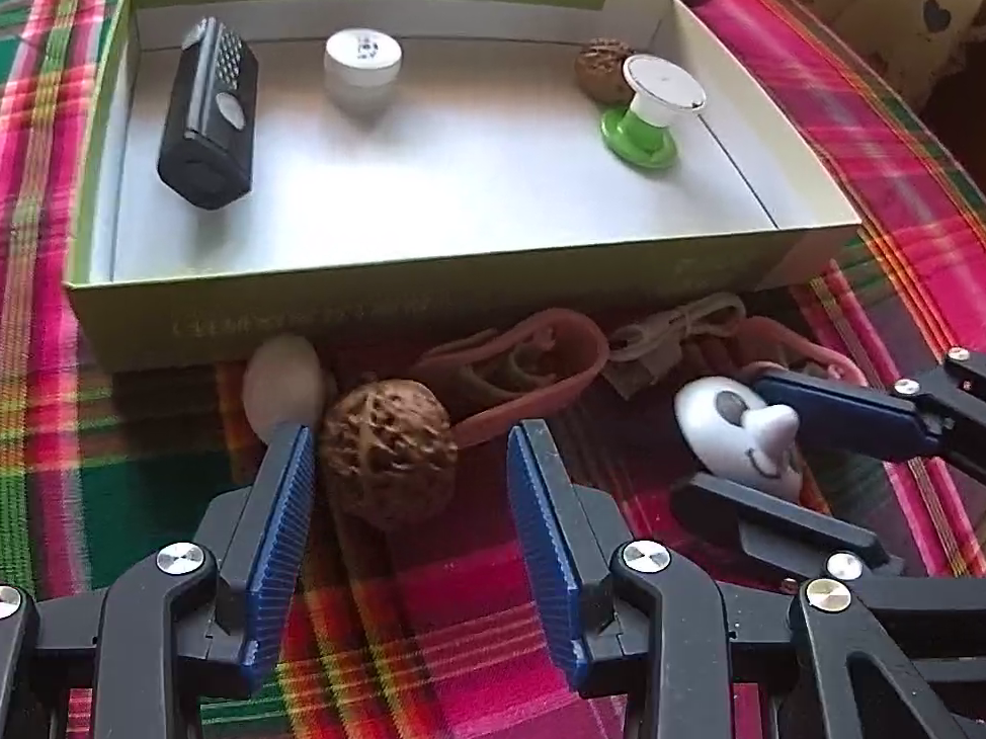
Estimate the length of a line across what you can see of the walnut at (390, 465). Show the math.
True size ≈ 3.0 cm
Edges: (369, 383), (406, 524)
Apparent size = √((406 − 369)² + (524 − 383)²) = 146 px
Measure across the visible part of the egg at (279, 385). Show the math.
True size ≈ 1.9 cm
Edges: (242, 399), (323, 370)
Apparent size = √((323 − 242)² + (399 − 370)²) = 86 px
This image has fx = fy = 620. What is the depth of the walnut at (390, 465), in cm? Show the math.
Distance = focal length × true size / apparent size = 620 × 3.0 / 146 = 12.7 cm
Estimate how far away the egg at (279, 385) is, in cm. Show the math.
Distance = focal length × true size / apparent size = 620 × 1.9 / 86 = 13.7 cm
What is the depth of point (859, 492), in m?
0.152
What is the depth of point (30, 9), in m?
0.239
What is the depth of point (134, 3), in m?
0.201
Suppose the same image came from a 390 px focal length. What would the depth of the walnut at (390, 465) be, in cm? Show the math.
Distance = focal length × true size / apparent size = 390 × 3.0 / 146 = 8.0 cm
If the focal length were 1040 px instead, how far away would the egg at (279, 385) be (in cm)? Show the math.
Distance = focal length × true size / apparent size = 1040 × 1.9 / 86 = 23.0 cm
